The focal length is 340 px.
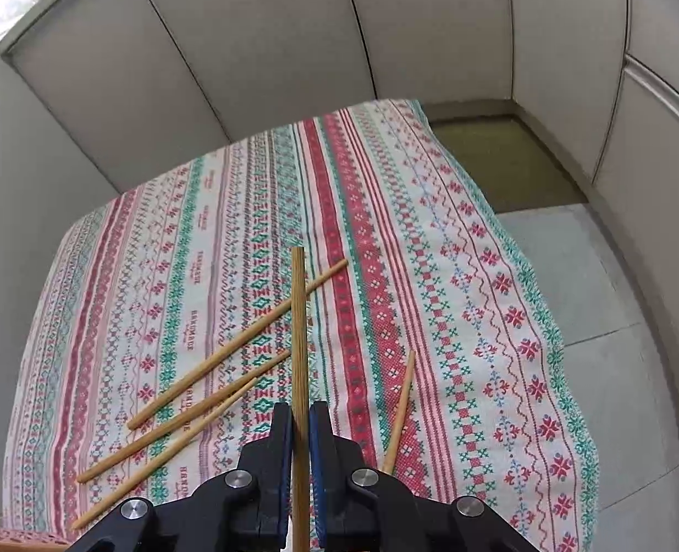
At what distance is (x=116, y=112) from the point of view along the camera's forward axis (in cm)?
68.0

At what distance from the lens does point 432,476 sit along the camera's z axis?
176 millimetres

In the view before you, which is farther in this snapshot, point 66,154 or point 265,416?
point 66,154

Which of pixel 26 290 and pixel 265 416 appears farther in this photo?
pixel 26 290

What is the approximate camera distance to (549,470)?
15.8cm

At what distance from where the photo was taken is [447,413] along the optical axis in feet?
0.652

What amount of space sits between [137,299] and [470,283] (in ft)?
1.063

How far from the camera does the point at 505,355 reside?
0.209 metres

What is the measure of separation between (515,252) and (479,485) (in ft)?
0.606

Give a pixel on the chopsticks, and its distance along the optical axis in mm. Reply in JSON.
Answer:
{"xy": [299, 346], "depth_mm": 123}

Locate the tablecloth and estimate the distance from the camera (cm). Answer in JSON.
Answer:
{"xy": [465, 324], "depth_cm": 23.2}

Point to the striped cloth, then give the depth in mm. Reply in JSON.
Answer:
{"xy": [493, 351], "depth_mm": 216}

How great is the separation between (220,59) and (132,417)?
30.36 inches

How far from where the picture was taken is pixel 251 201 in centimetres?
35.5

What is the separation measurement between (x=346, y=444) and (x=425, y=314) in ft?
0.536

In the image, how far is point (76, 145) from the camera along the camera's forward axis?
0.707 meters

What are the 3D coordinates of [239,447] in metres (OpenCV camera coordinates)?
(-0.069, 0.118, 0.207)

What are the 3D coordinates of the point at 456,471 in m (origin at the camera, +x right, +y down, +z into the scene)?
(0.076, 0.117, 0.175)

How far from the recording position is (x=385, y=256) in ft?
0.918

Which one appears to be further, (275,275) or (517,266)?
(275,275)
